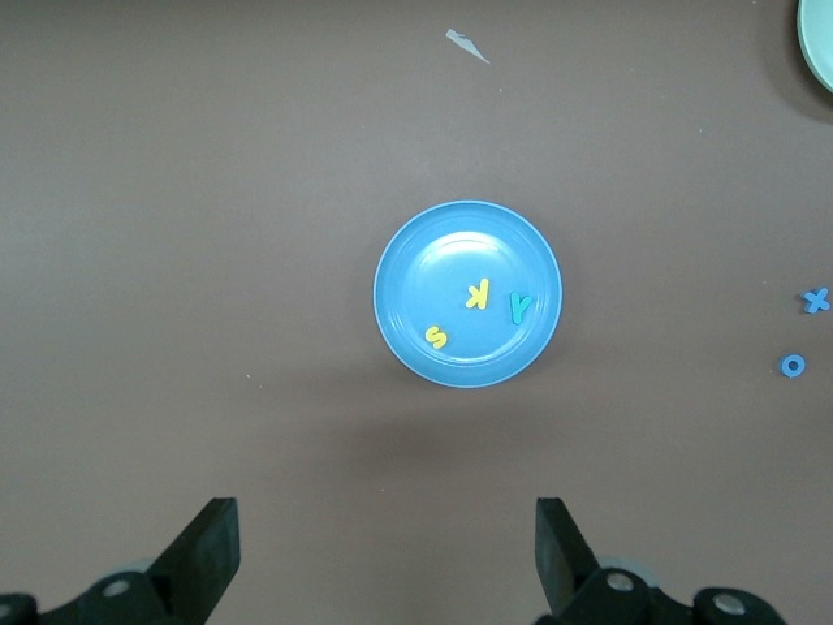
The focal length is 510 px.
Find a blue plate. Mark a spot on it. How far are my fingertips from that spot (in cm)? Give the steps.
Where the fingertips would meet: at (388, 509), depth ≈ 16.4 cm
Blue plate: at (466, 287), depth ≈ 54.5 cm
Forward = object depth − fingertip depth = 54.5 − 16.4 = 38.1 cm
Right of the fingertips ≈ 6.0 cm
Down from the fingertips ≈ -9.6 cm
Straight-line distance = √(forward² + right² + down²) = √(38.1² + 6.0² + (-9.6)²) = 39.7 cm
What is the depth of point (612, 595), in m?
0.099
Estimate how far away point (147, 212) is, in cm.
55.1
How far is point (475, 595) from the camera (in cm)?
59.5
